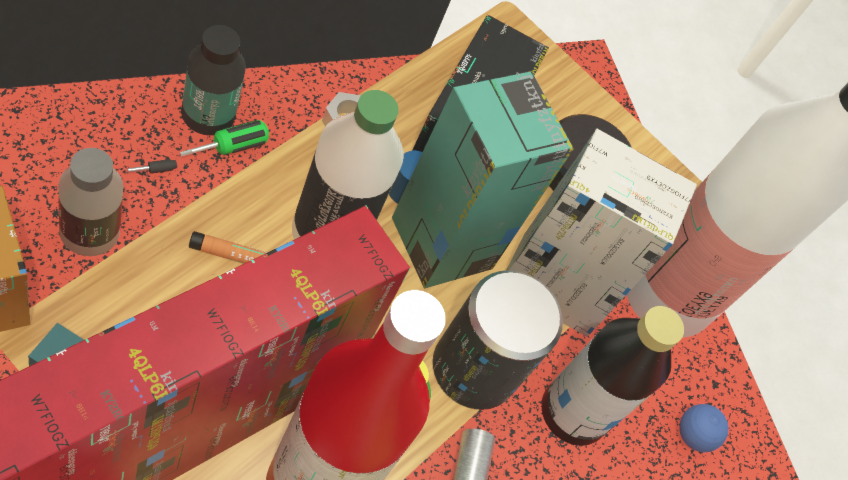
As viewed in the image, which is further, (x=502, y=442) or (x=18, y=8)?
(x=18, y=8)

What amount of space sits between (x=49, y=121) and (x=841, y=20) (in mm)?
1764

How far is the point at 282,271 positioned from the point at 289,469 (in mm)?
144

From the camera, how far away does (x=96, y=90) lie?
0.981 metres

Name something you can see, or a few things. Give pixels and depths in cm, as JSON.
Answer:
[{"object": "bottle", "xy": [611, 376], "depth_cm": 83.7}]

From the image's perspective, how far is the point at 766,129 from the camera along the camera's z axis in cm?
82.9

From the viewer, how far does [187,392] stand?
0.684 meters

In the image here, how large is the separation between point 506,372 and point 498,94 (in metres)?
0.207

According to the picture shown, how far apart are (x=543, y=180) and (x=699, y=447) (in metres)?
0.265

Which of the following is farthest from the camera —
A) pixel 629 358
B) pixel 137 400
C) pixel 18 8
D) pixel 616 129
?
pixel 18 8

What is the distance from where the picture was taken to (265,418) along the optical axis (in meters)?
0.850

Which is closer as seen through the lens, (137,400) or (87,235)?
(137,400)

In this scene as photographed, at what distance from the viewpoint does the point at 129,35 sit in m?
1.402

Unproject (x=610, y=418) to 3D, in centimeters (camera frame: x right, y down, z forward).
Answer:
(14.4, 13.8, 88.4)

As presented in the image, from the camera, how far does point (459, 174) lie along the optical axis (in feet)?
2.823

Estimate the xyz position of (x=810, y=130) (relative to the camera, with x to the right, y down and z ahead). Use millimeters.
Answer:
(270, -76, 801)

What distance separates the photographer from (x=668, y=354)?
83.1 centimetres

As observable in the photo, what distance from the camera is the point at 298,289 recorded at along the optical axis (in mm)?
718
